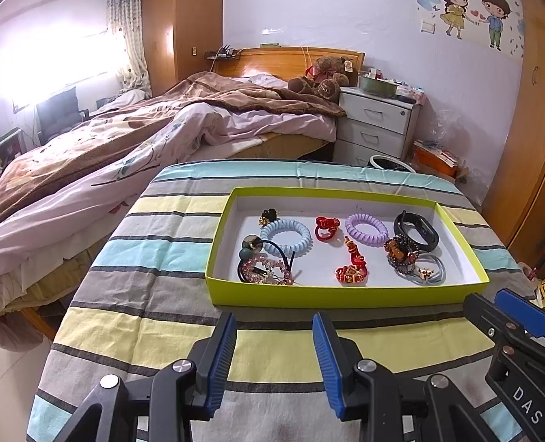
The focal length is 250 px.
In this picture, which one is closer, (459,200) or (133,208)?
(133,208)

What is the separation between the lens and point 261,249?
258 millimetres

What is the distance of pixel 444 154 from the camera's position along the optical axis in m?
1.249

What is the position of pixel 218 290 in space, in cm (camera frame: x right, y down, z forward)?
(-4.3, 5.5, 19.1)

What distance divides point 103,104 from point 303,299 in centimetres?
297.7

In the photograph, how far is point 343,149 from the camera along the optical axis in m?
1.360

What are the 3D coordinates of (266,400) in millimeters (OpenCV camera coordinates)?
(-5, 123, 139)

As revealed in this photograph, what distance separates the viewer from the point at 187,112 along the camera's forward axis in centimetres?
71.8

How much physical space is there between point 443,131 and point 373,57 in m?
0.690

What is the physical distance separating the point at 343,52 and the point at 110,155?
5.127 ft

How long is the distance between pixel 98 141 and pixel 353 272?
1208 millimetres

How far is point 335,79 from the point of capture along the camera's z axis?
122.1 cm

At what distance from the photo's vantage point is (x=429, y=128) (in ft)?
4.231

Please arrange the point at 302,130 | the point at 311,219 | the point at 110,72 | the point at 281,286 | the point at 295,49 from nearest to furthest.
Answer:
1. the point at 281,286
2. the point at 311,219
3. the point at 302,130
4. the point at 295,49
5. the point at 110,72

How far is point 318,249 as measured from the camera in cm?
26.1

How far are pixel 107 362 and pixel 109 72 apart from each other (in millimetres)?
3032

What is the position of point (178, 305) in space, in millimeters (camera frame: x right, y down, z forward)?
(-84, 72, 200)

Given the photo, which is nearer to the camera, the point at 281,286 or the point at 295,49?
the point at 281,286

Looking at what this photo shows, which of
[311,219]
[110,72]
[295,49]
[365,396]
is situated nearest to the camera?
[365,396]

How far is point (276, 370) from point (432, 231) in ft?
0.804

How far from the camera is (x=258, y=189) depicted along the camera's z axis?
307 mm

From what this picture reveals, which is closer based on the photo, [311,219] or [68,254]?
[311,219]

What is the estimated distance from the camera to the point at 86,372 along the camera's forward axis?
132 millimetres
